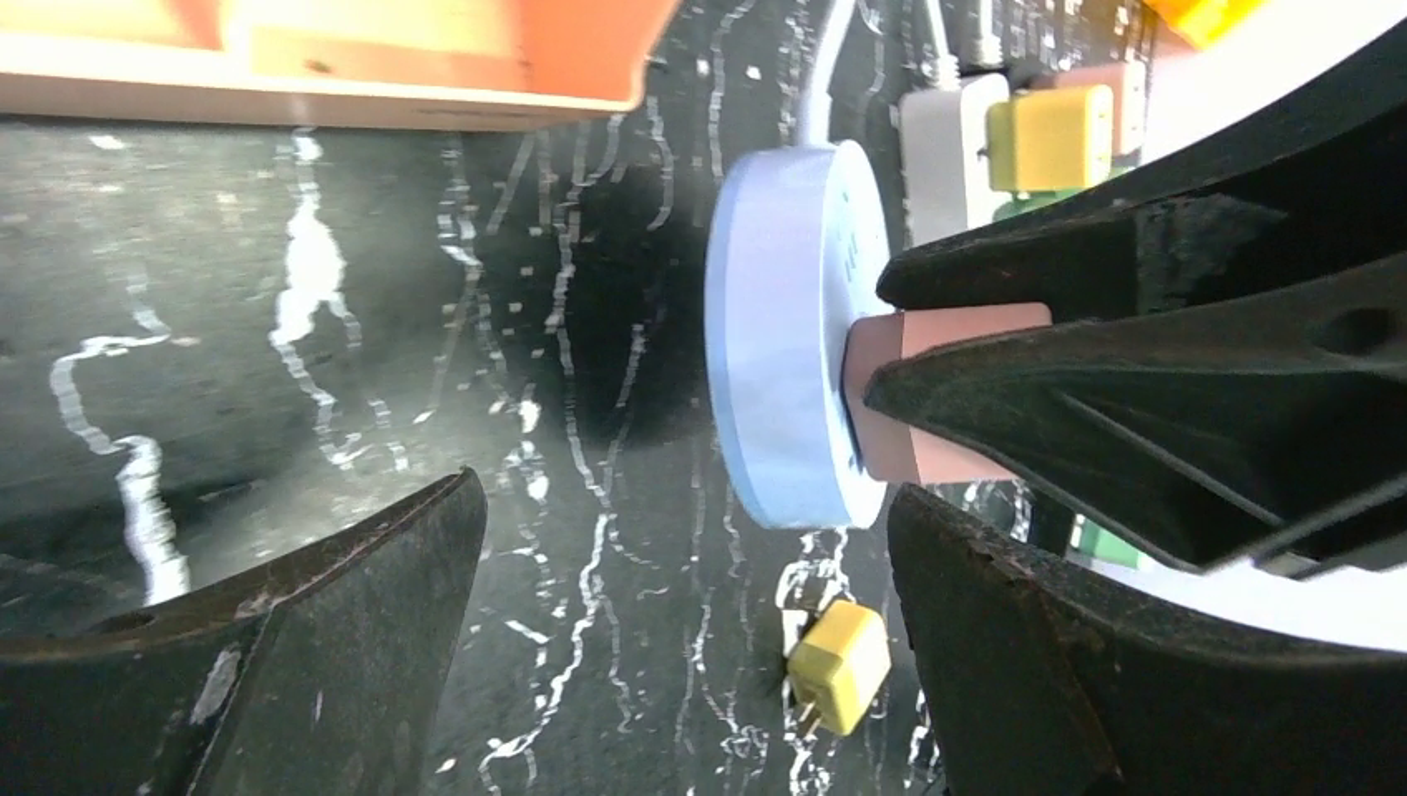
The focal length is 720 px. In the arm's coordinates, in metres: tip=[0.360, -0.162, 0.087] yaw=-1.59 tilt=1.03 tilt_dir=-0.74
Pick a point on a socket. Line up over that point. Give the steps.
Socket: at (780, 330)
Spot straight below the gripper: (487, 438)
Offset right in the picture ~ 0.028 m
Offset up in the picture ~ 0.032 m
Picture right, in the arm's axes = (cos(yaw), sin(yaw)) = (cos(-1.59), sin(-1.59)) = (-0.019, -1.000)
Picture up, in the arm's axes = (-sin(yaw), cos(yaw)) = (1.000, -0.019)
Move = offset right * picture right + offset up * picture up = 0.028 * (-0.019, -1.000) + 0.032 * (1.000, -0.019) = (0.031, -0.029) m
Target = tip + move = (0.360, -0.162) + (0.031, -0.029) = (0.391, -0.191) m
Length of the move = sqrt(0.031**2 + (-0.029)**2) = 0.042 m
Already lined up (within 0.02 m)? 0.042 >= 0.02, so no
